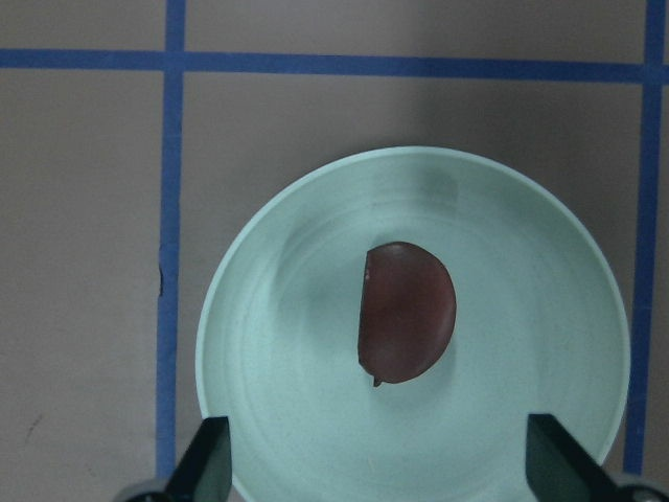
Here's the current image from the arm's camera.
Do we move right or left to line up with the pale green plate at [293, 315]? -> left
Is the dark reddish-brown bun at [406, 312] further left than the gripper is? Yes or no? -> no
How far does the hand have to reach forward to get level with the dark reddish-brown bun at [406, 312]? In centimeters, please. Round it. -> 5
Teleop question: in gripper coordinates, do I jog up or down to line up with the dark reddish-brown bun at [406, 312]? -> up
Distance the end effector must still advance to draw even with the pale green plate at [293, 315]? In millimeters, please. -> 85
